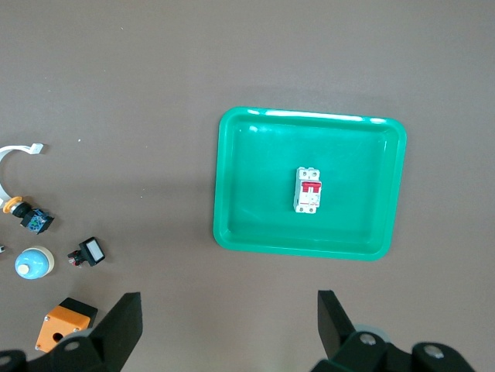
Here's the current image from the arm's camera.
the green tray_width (centimeters)	33
estimated depth of the circuit breaker (centimeters)	50
the green tray depth (from camera) (centimeters)	56
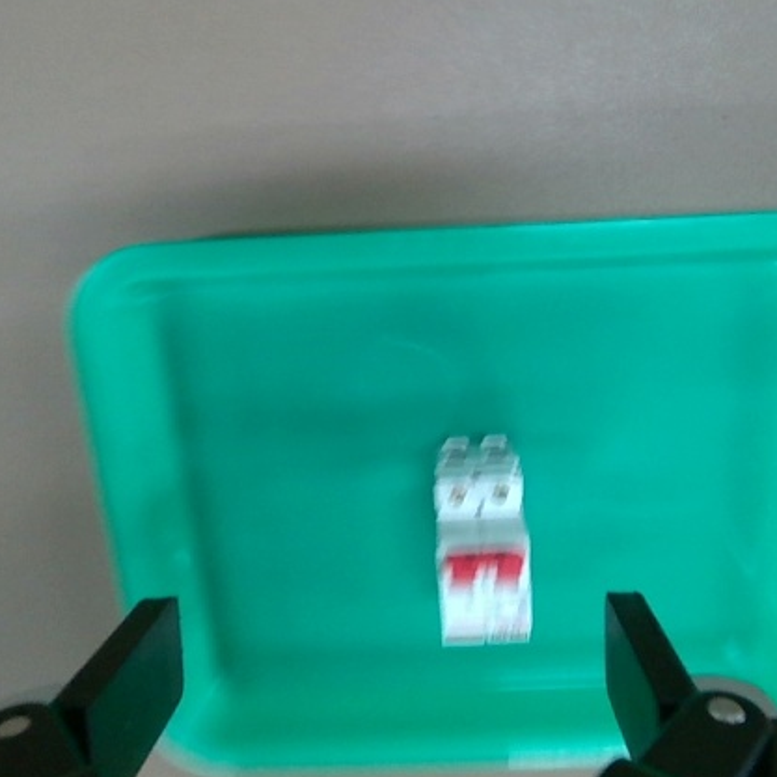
the circuit breaker_width (centimeters)	4
estimated depth of the circuit breaker (centimeters)	28
